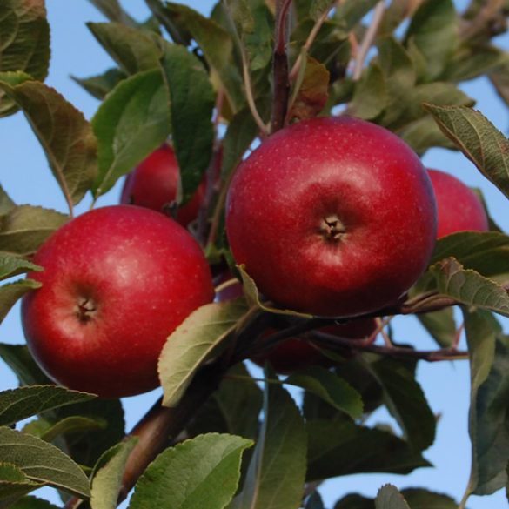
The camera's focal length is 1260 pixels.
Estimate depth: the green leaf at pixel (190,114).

approximately 547 mm

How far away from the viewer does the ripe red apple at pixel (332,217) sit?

approximately 450 mm

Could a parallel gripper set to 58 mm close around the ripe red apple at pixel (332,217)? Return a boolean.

false

